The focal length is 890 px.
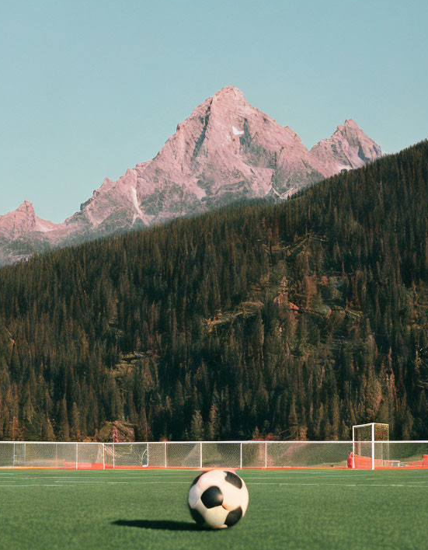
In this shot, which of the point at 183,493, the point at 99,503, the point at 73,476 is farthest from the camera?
the point at 73,476

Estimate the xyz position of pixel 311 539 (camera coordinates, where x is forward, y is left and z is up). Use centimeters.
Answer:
(1063, -114, -309)

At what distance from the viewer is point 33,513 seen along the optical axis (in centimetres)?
1441

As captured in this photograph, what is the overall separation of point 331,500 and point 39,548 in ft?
30.4

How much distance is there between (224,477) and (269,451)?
3728 centimetres

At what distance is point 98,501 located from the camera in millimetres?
17140

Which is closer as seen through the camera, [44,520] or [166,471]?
[44,520]

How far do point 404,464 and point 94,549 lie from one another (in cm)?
4513

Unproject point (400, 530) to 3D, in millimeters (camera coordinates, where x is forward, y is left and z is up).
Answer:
(11649, -2379, -3258)

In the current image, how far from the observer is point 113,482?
26.2 metres

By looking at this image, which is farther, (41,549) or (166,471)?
(166,471)

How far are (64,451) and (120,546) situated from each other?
36471mm

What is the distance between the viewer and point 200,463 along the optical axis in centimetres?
4283

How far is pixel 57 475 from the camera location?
3414 centimetres

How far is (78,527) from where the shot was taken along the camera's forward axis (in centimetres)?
1187

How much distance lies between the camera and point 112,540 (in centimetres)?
1043

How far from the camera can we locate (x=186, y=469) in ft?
138

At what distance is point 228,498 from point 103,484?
1445 cm

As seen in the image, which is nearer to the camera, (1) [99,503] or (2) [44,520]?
(2) [44,520]

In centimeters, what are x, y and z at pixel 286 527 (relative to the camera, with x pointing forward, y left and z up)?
(1195, -95, -333)

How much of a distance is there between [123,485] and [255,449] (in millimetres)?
23994

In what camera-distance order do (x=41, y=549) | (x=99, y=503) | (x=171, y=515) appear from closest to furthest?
(x=41, y=549) → (x=171, y=515) → (x=99, y=503)

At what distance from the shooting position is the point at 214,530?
446 inches
